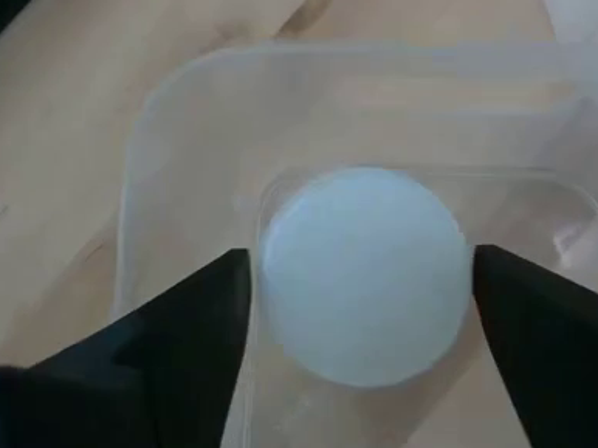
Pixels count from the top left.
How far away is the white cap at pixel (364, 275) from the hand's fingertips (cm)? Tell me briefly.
The gap from the gripper tips to the white cap at pixel (364, 275) is around 0.7cm.
